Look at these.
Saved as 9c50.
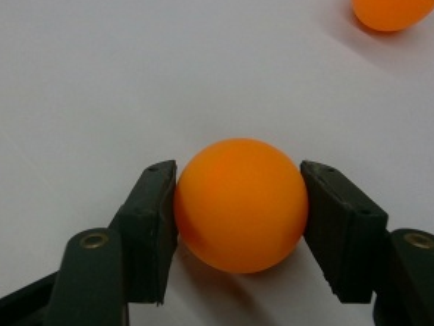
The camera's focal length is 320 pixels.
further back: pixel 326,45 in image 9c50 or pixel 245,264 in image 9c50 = pixel 326,45 in image 9c50
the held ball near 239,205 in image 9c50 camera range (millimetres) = 74
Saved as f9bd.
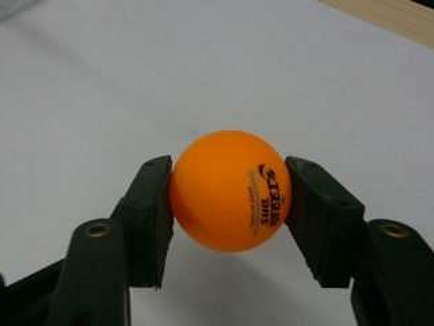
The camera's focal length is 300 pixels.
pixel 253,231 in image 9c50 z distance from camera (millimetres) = 75
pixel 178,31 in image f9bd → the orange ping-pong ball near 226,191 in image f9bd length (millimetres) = 186
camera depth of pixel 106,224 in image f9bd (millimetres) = 67
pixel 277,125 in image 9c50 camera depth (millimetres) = 135
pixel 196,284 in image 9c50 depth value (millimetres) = 105
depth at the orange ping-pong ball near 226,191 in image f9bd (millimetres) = 74
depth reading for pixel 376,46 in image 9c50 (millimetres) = 159
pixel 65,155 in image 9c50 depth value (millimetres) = 124
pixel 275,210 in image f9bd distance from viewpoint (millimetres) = 78
